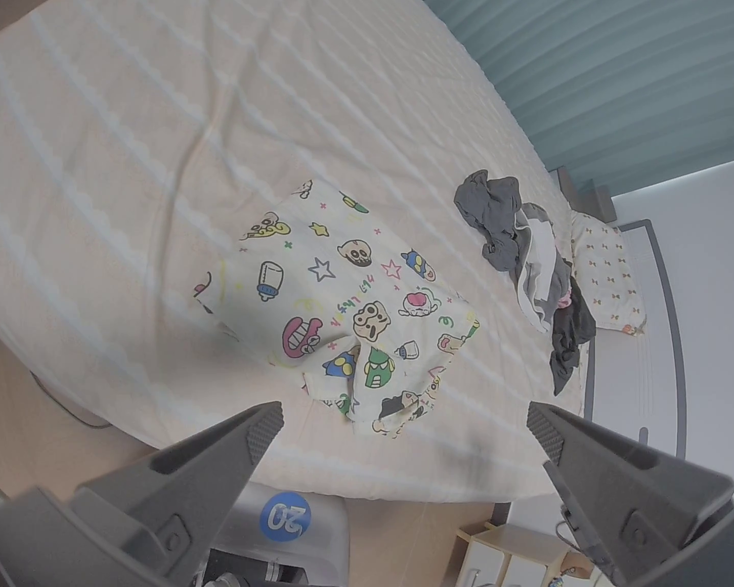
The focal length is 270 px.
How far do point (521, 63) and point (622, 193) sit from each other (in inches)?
46.07

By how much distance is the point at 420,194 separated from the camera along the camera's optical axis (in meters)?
0.451

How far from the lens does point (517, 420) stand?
532mm

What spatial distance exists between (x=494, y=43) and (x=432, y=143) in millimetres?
1078

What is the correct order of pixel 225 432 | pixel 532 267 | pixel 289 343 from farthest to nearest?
pixel 532 267 > pixel 289 343 > pixel 225 432

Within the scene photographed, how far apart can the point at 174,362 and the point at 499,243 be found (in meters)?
0.593

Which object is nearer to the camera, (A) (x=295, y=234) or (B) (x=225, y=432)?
(B) (x=225, y=432)

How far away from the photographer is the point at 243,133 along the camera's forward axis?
0.279 metres

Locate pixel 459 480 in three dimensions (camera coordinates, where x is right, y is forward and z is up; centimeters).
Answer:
(15.7, 40.5, -34.2)

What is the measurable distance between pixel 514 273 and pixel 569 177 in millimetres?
1438

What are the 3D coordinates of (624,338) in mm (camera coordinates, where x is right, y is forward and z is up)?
(1225, 916, -240)

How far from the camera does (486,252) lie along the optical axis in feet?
1.759

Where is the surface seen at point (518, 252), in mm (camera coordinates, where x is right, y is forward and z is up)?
(362, 567, 96)

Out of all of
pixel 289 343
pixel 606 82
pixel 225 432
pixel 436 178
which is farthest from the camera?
pixel 606 82

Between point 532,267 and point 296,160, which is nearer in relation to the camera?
point 296,160

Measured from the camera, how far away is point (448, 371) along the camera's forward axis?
0.421 meters

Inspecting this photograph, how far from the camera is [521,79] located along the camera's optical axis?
3.190 ft

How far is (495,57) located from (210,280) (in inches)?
61.75

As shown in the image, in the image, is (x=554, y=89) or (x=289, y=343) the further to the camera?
(x=554, y=89)

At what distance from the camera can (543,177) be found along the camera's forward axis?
3.285 ft

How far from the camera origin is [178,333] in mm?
222

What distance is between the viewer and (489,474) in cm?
45.3

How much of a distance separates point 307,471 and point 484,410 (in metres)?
0.351
